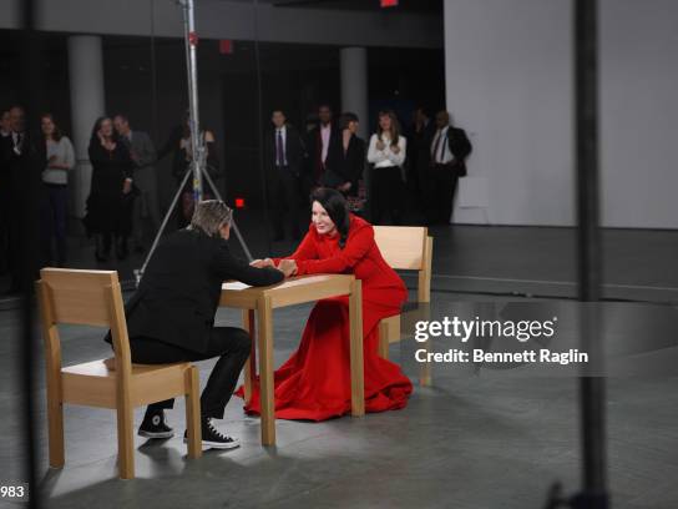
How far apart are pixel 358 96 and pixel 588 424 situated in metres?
13.5

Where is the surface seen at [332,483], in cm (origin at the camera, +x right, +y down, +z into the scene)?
(-2, 81, 387)

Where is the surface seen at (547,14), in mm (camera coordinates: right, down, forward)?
(2299, -2642, 12071)

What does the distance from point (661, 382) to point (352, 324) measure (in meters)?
1.60

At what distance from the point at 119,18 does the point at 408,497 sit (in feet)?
22.5

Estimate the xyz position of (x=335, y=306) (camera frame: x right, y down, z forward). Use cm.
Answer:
(-1, 24, 498)

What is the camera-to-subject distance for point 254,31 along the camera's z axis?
954 cm

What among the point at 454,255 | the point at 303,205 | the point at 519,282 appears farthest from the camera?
the point at 303,205

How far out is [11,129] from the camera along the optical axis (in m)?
8.45

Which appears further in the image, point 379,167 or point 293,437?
point 379,167

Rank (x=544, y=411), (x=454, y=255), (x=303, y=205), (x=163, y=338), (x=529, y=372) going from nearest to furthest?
(x=163, y=338), (x=544, y=411), (x=529, y=372), (x=454, y=255), (x=303, y=205)

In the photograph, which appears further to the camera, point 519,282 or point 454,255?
point 454,255

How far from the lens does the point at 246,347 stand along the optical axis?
14.5 ft

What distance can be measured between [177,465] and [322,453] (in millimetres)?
560

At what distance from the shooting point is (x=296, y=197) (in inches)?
438

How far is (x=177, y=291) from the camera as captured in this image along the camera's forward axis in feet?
13.5

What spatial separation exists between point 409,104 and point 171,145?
10679mm

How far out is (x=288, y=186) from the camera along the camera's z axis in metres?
11.0

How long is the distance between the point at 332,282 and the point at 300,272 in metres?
0.26

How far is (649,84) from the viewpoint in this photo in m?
11.4

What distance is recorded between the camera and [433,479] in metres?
3.87

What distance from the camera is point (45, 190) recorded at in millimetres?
8789

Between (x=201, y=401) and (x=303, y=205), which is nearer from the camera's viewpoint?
(x=201, y=401)
